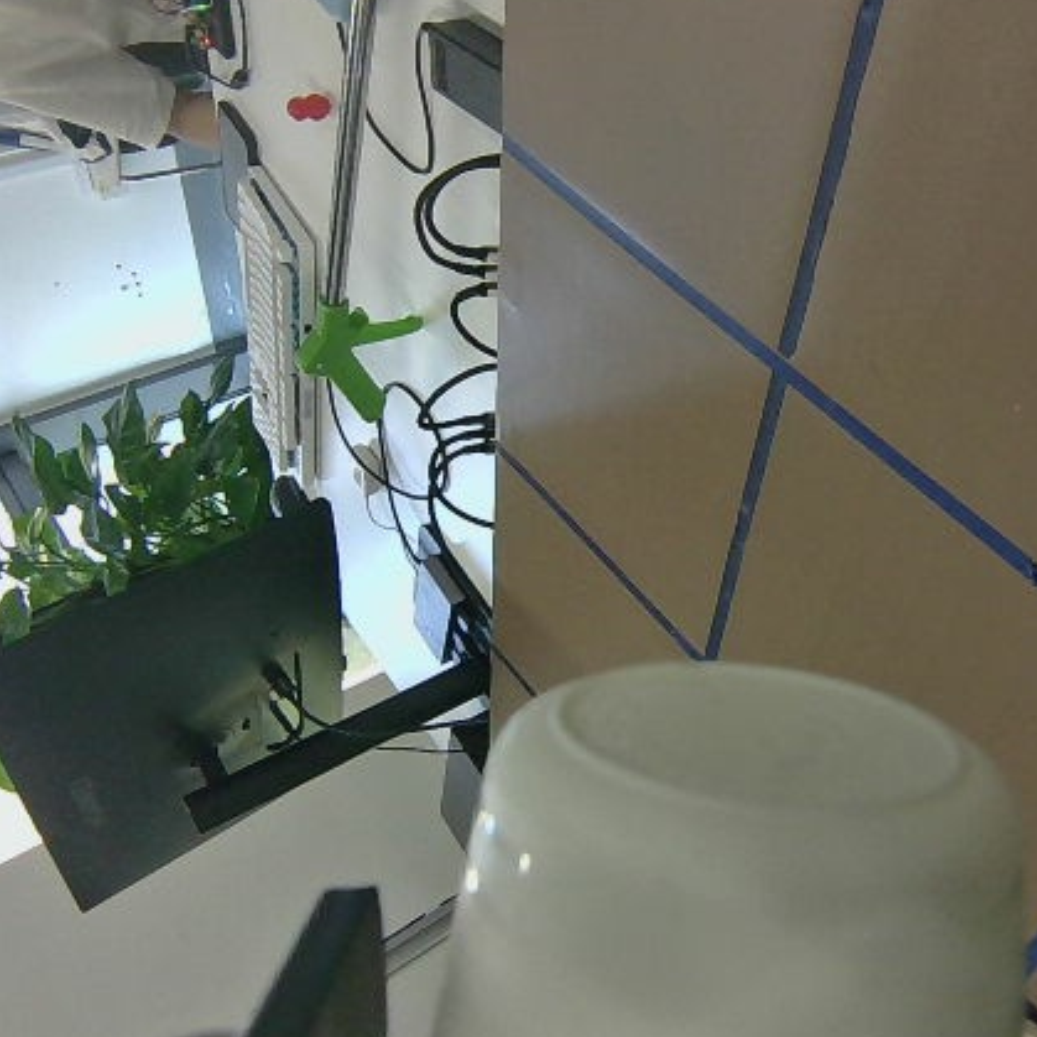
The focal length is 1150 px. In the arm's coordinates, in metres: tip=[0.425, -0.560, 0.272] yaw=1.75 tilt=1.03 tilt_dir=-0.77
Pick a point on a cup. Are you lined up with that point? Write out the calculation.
Cup: pixel (738, 892)
Going straight down, the gripper lands: right of the picture
Error right in the picture ≈ 0.014 m (measured parallel to the ground, though from here the point appears left of the landing spot)
Error up in the picture ≈ 0.032 m
Picture right, in the arm's axes = (cos(yaw), sin(yaw)) = (cos(1.75), sin(1.75)) = (-0.178, 0.984)
Picture up, in the arm's axes = (-sin(yaw), cos(yaw)) = (-0.984, -0.178)
Move = error right · picture right + error up · picture up = 0.014 · (-0.178, 0.984) + 0.032 · (-0.984, -0.178) = (-0.034, 0.008) m
Goal = tip + move = (0.425, -0.560) + (-0.034, 0.008) = (0.391, -0.552) m
Length of the move = √((-0.034)² + 0.008²) = 0.035 m
Lined up (within 0.02 m)? 0.035 ≥ 0.02, so no
